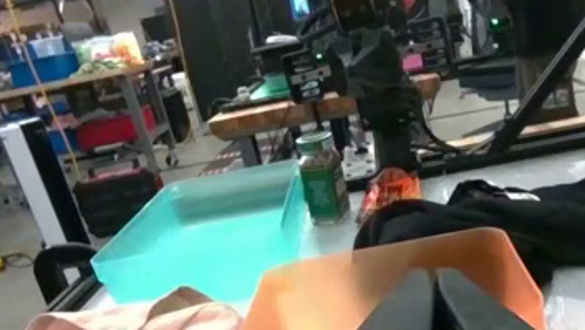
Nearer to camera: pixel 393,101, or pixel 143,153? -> pixel 393,101
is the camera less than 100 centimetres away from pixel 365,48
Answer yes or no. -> Yes.
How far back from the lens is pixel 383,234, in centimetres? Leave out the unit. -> 44.9
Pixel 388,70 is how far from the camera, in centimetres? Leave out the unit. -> 57.8
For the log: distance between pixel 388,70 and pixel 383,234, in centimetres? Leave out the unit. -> 20.8
